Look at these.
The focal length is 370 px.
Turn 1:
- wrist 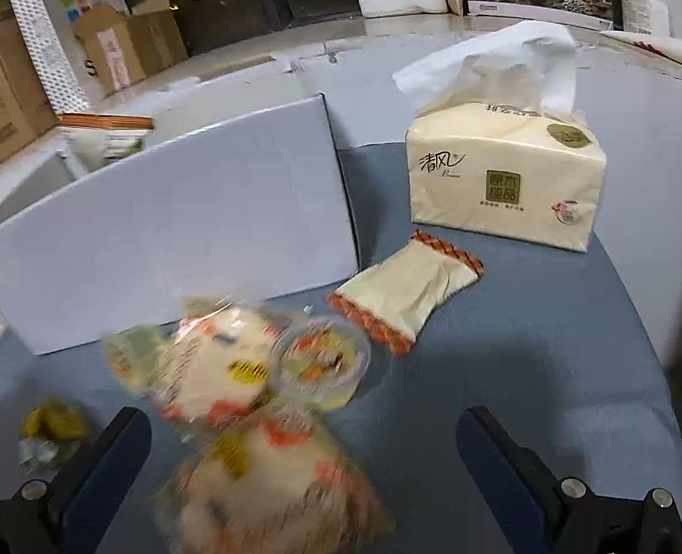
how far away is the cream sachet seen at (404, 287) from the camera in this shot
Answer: Around 20.6 centimeters.
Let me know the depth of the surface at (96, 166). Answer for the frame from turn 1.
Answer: The camera is 24.6 centimeters from the surface at (96, 166).
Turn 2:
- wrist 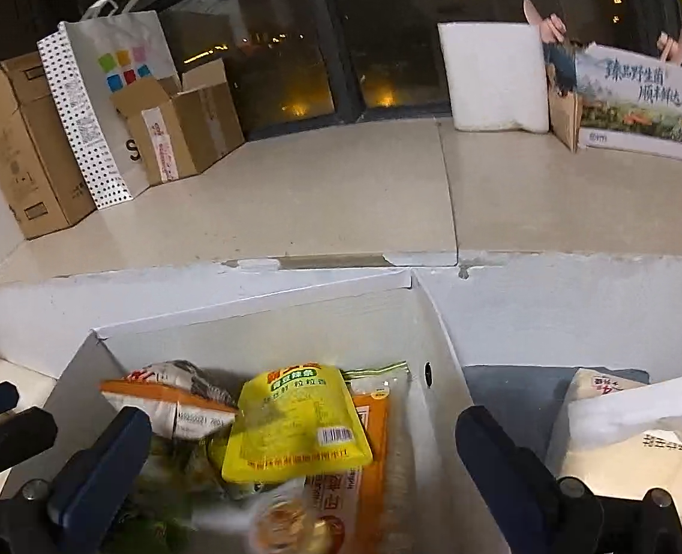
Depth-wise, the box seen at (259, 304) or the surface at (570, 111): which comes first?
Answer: Going with the box seen at (259, 304).
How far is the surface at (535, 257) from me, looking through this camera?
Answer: Around 24.4 centimeters.
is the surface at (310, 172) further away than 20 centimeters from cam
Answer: Yes
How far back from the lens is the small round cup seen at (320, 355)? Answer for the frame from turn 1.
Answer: Estimated at 16.6 centimeters.
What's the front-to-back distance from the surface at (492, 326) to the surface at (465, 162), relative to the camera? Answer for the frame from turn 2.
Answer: Looks like 13.6 centimeters.
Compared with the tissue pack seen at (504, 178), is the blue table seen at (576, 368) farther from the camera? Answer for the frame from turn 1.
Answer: No
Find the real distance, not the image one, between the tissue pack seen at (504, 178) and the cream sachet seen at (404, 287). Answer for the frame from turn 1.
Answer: Around 9.8 centimeters, point to point.
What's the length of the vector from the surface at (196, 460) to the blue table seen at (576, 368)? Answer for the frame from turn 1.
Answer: It's about 19.8 centimeters.
